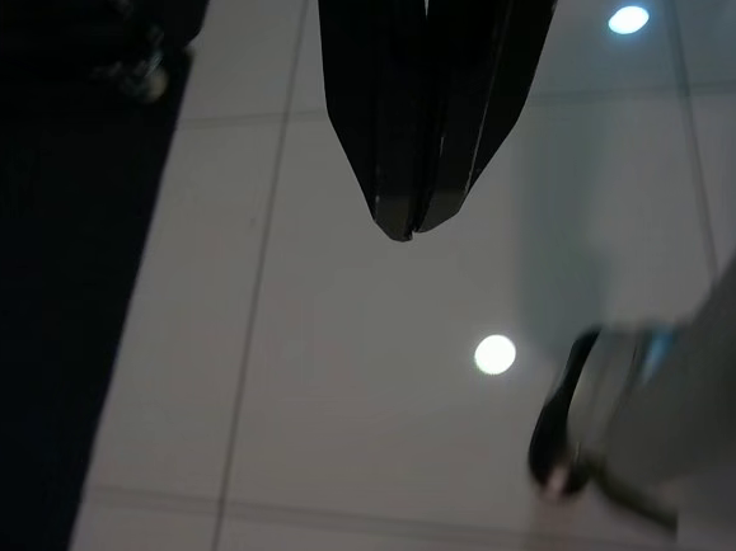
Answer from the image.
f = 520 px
Estimate the camera's range to the surface at column 228, row 368.
A) 0.673 meters
B) 1.368 meters
=> A
Say the depth of the surface at column 390, row 89.
A) 0.148 meters
B) 0.070 meters
C) 0.033 meters
D) 0.016 meters
=> B
Who's closer to the camera, the surface at column 237, row 500 or the surface at column 345, row 43?
A) the surface at column 345, row 43
B) the surface at column 237, row 500
=> A
Range to the surface at column 408, row 192?
A) 0.087 meters
B) 0.050 meters
=> A
How far away does the surface at column 667, row 39 sit from the point where this was shot?
A) 0.376 meters
B) 0.698 meters
=> B
Need depth of the surface at column 666, row 26 from the camera.
A) 0.700 meters
B) 0.097 meters
C) 0.187 meters
D) 0.362 meters
=> A
The surface at column 667, row 39 and the surface at column 408, row 192: distance?
A) 0.315 meters
B) 0.500 meters
C) 0.199 meters
D) 0.794 meters
=> D
